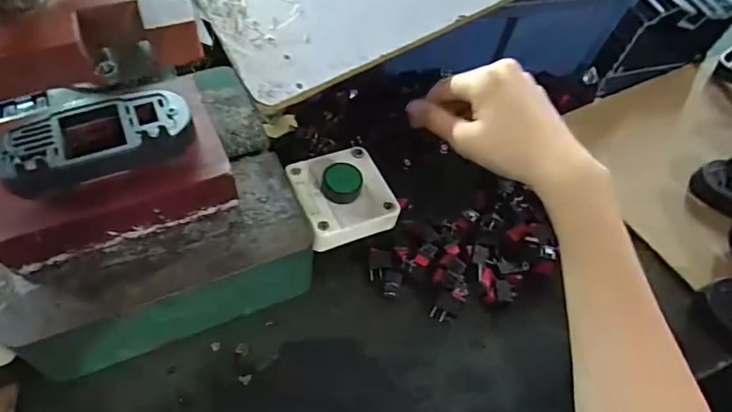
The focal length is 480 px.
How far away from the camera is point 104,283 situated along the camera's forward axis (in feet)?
0.89

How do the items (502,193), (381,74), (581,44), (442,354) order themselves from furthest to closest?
(581,44) → (381,74) → (502,193) → (442,354)

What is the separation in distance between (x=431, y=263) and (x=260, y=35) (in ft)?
0.67

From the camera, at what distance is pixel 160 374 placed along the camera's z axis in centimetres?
30.8

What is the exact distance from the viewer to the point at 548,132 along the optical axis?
0.32 m

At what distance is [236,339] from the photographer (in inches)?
12.94

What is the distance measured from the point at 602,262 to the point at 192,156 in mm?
261

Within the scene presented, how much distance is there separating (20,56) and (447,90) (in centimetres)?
26.3

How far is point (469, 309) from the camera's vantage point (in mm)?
359

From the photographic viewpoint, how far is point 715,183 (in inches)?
17.20

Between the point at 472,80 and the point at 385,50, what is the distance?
6.3cm

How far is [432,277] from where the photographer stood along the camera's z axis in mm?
363

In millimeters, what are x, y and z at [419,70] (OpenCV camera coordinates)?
(48, -126, 462)

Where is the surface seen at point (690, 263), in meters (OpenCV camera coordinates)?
(0.254, 0.046, 0.406)

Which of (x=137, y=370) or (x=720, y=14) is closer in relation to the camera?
(x=137, y=370)

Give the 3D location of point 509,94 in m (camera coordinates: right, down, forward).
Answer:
(0.090, -0.071, 0.322)

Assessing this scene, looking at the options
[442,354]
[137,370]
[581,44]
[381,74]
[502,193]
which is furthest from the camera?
[581,44]

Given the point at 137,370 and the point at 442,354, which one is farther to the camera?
the point at 442,354

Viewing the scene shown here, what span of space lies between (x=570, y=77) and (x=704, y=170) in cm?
14.7

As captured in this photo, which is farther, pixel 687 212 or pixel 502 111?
pixel 687 212

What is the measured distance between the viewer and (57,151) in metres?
0.26

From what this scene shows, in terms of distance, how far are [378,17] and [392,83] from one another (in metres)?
0.11

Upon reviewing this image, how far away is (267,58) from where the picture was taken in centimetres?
32.0
